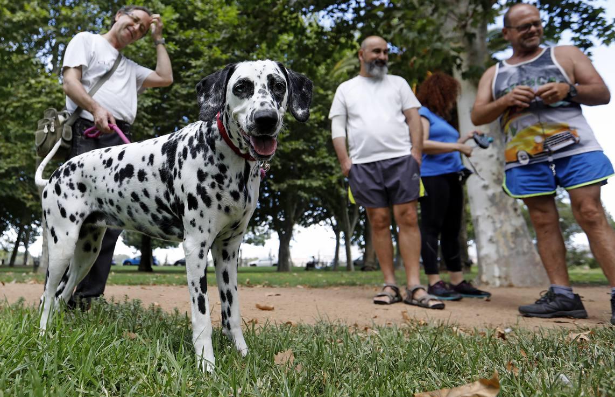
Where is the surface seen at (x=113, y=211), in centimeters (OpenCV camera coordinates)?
(-140, 9, 337)

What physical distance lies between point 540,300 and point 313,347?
113 inches

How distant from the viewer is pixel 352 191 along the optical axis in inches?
231

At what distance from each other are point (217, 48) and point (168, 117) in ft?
22.8

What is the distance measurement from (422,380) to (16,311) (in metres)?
3.42

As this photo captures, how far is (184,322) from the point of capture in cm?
364

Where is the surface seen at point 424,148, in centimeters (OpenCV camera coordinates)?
(146, -63, 600)

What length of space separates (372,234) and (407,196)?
706 mm

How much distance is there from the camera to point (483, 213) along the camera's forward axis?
27.7ft

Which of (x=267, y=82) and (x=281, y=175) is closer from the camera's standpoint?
(x=267, y=82)

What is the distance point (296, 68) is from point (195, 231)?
10.1 meters

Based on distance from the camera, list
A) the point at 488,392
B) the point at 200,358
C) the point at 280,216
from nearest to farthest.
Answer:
the point at 488,392, the point at 200,358, the point at 280,216

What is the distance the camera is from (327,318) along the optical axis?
13.6 feet

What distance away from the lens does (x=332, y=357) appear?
266cm

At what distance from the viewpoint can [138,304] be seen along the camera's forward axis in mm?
4457

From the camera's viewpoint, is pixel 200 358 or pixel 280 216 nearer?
pixel 200 358

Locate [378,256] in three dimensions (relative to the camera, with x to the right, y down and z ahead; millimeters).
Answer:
(879, 713, 5991)

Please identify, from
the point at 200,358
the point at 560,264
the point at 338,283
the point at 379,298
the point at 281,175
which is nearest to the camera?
the point at 200,358

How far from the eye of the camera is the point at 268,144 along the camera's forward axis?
270 cm

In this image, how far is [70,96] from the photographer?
4.00 meters

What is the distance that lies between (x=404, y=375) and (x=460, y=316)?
2.56 m

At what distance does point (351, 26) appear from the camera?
34.5 ft

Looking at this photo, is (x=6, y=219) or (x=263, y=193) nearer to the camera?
(x=263, y=193)
